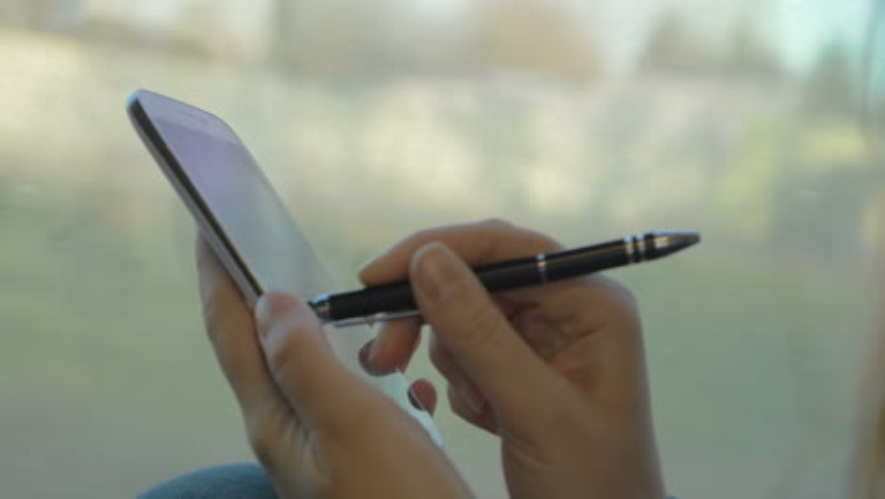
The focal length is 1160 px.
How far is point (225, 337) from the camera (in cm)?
37.6
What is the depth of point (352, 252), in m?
0.534
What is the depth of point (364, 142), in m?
0.526
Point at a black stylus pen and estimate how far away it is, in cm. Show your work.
Location: (503, 276)
Edges: (318, 314), (696, 235)
Size in pixels = sqrt((696 - 318)^2 + (314 - 235)^2) = 386 px
Actual size ≈ 12.7 cm
Depth = focal length * actual size / size in pixels = 1160 * 12.7 / 386 = 38.2 cm
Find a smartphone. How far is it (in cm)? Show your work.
Location: (248, 220)
Edges: (138, 91), (437, 443)
Size in pixels = sqrt((437 - 138)^2 + (443 - 91)^2) = 462 px
Actual size ≈ 15.5 cm
Depth = focal length * actual size / size in pixels = 1160 * 15.5 / 462 = 38.9 cm
